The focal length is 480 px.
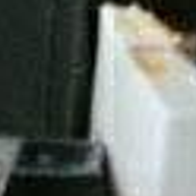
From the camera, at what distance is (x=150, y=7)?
6.8 cm

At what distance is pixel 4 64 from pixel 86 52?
0.065 ft

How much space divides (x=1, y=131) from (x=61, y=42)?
0.03 m

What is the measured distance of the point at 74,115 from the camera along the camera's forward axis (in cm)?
6.8

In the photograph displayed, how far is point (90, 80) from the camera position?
0.216 ft

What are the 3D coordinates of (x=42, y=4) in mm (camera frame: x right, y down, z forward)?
(-8, -13, 68)

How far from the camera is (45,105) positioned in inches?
2.82

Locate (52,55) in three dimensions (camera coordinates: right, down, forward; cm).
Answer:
(-0.6, -0.6, 6.9)

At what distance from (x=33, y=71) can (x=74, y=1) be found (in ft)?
0.05

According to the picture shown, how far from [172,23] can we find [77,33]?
1.6cm

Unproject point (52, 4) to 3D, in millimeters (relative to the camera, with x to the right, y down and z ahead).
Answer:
(-6, -13, 66)

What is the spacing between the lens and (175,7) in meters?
0.07

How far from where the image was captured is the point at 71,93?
0.07m

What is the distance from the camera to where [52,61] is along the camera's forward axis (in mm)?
69

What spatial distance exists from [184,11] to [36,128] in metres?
0.03

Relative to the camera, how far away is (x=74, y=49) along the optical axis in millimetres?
65

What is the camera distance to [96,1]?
0.06 m
